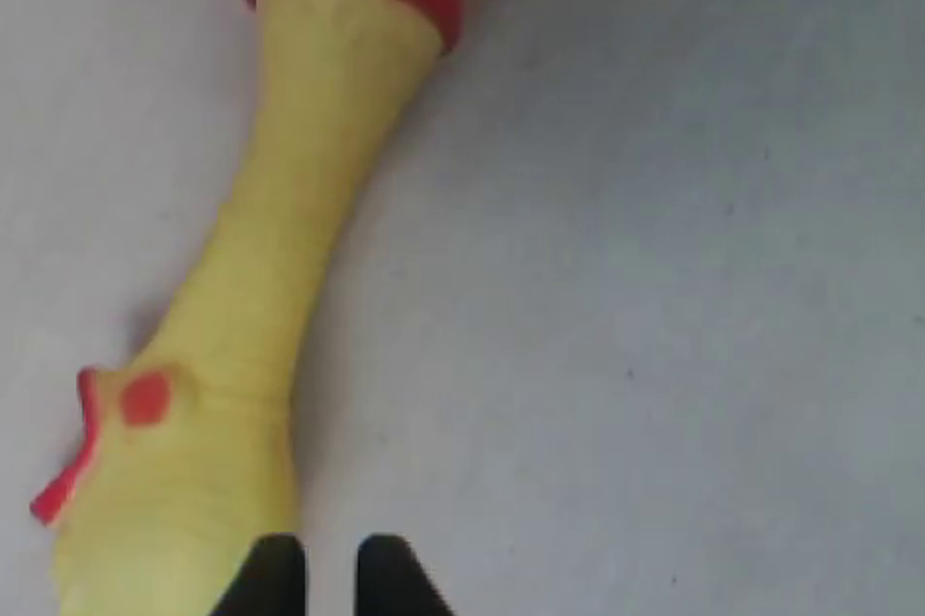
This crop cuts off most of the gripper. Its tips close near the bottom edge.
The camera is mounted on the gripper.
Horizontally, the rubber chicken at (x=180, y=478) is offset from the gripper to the left.
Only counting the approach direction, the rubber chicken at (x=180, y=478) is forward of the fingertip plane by 6 centimetres.
